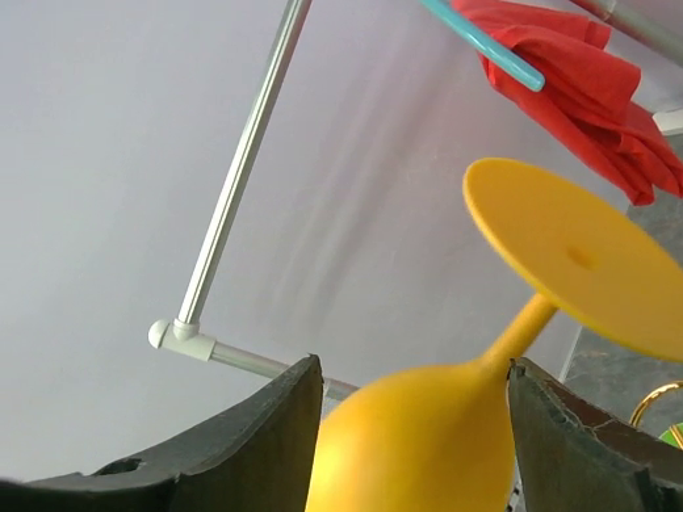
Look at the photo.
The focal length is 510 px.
How much further along its pointing direction must the tool tip go to reach the level of the red cloth at 585,108 in inches?
13 in
Give the lateral move that would center the gripper on the red cloth at 585,108. (Unit: inches)
6 in right
